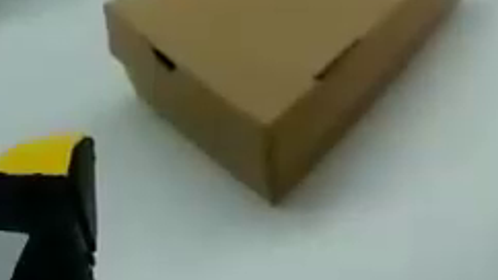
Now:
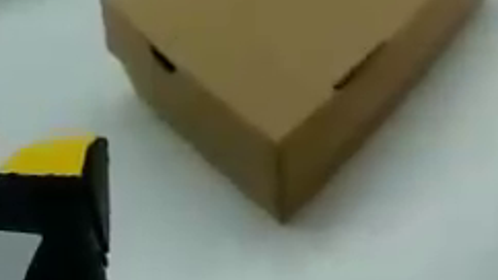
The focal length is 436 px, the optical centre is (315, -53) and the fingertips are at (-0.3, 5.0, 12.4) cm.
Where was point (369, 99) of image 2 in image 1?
[349, 90]
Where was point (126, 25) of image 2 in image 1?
[129, 30]
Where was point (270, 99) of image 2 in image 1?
[260, 90]
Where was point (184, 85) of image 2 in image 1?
[183, 81]
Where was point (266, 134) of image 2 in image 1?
[258, 119]
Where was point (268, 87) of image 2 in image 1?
[257, 78]
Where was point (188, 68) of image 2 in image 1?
[187, 66]
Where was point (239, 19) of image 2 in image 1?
[231, 22]
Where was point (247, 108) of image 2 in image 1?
[240, 97]
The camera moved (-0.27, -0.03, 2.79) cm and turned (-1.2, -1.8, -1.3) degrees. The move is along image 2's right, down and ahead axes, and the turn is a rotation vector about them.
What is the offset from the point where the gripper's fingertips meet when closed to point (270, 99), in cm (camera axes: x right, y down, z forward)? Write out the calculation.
In image 1: (260, 90)
Lens distortion: small
Corrected for the turn = (260, 90) rotated by (1.2, 1.8, 1.3) degrees = (271, 78)
Disparity in y = 78 - 99 = -21 px
Pixels from centre = 78 - (-53) = 131 px
Depth = (focal length · move down - pixels from centre · move ahead) / disparity = (436 · (-0.03) - 131 · 2.79) / (-21) = (-13.08 - 365.49) / (-21) = -378.57 / (-21) = 18.0 cm
Right of the camera ≈ -1.9 cm
Down from the camera ≈ 6.6 cm
From the fingertips = (right, down, depth) - fingertips = (-1.9, 6.6, 18.0) - (-0.3, 5.0, 12.4) = (-1.6, 1.6, 5.6) cm
Between the fingers? no
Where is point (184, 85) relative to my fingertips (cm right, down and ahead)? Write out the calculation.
In image 1: (183, 81)
Lens distortion: noticeable, but triangulation still works here
Corrected for the turn = (183, 81) rotated by (1.2, 1.8, 1.3) degrees = (196, 67)
Disparity in y = 67 - 85 = -18 px
Pixels from centre = 67 - (-53) = 120 px
Depth = (focal length · move down - pixels from centre · move ahead) / disparity = (436 · (-0.03) - 120 · 2.79) / (-18) = (-13.08 - 334.8) / (-18) = -347.88 / (-18) = 19.3 cm
Right of the camera ≈ -6.2 cm
Down from the camera ≈ 6.5 cm
From the fingertips = (right, down, depth) - fingertips = (-6.2, 6.5, 19.3) - (-0.3, 5.0, 12.4) = (-5.9, 1.5, 6.9) cm
Between the fingers? no
